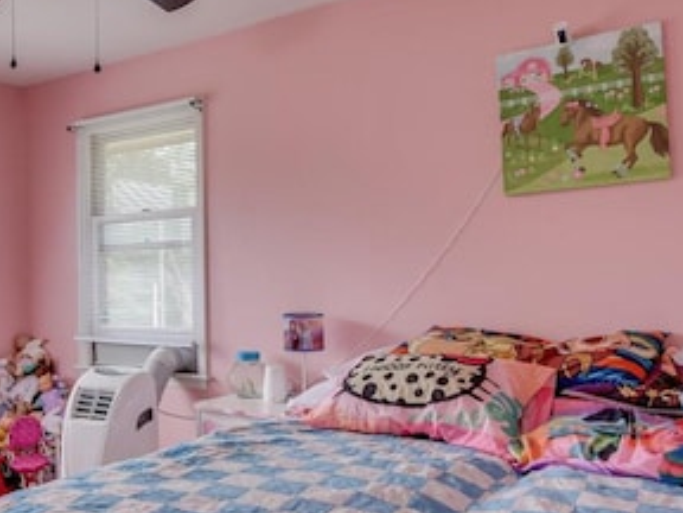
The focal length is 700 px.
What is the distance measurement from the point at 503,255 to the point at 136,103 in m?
2.26

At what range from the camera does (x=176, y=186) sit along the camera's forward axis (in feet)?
12.8

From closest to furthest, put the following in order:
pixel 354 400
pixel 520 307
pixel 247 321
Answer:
pixel 354 400, pixel 520 307, pixel 247 321

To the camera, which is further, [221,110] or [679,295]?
[221,110]

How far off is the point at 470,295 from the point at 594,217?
56cm

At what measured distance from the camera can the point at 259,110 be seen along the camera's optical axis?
362 centimetres

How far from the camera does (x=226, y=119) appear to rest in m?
3.71

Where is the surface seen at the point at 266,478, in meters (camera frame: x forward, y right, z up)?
(1.81, -0.20, -0.58)

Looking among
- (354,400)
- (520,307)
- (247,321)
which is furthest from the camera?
(247,321)

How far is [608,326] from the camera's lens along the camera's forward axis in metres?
2.90

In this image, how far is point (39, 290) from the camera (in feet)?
14.2

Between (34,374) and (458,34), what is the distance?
3090 millimetres

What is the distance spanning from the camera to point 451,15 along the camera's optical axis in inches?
125

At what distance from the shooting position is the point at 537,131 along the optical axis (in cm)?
301

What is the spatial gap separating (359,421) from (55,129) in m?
2.98

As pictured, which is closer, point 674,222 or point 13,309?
point 674,222

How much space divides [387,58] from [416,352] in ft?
4.55

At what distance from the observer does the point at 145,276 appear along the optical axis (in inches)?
157

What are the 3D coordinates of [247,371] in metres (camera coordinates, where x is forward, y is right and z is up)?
(3.38, -0.47, -0.56)

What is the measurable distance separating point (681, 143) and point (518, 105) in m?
0.59

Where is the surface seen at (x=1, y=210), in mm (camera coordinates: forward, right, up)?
(4214, -2208, 301)

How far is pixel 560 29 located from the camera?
9.67 ft

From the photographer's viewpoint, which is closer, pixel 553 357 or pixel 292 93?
pixel 553 357
